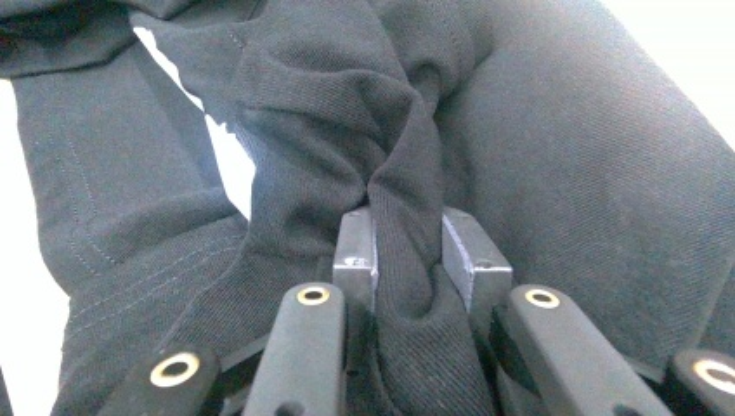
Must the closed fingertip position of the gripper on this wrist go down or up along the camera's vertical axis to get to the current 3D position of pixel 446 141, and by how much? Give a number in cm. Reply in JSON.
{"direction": "up", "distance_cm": 2.9}

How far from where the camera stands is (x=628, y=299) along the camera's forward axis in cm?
8.4

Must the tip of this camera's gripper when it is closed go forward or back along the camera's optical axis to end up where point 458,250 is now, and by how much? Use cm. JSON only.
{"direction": "back", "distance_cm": 3.1}

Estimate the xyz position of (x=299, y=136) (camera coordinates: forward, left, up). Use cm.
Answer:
(8.8, 1.6, 1.7)

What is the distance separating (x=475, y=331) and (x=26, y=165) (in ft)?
0.546

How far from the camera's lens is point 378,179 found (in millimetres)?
89

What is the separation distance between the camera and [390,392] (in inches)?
2.68

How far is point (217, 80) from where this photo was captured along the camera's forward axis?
0.100 meters

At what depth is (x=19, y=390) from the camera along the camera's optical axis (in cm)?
11.4

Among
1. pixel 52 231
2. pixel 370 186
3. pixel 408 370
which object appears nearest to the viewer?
pixel 408 370

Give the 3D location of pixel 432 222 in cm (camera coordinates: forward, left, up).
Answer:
(9.1, -1.6, -0.4)

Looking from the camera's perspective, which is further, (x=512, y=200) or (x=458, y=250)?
(x=512, y=200)

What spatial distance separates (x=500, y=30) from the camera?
0.132 m

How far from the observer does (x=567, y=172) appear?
96 mm

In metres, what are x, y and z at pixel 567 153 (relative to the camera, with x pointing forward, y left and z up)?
(0.098, -0.052, 0.014)

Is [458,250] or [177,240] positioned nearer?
[458,250]

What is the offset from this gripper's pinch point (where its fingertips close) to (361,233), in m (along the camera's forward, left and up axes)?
(-0.029, 0.010, 0.001)

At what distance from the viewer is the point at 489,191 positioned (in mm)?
108

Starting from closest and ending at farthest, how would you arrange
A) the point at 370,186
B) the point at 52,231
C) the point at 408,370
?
the point at 408,370 → the point at 370,186 → the point at 52,231

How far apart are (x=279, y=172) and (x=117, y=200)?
0.071 metres

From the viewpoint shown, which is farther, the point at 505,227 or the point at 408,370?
the point at 505,227

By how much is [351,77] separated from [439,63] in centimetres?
3.3

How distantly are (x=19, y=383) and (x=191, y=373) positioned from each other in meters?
0.105

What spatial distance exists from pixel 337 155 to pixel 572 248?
2.42 inches

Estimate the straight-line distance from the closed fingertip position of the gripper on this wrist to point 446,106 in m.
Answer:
0.047

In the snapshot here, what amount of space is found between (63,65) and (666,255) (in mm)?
235

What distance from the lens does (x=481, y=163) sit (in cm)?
11.3
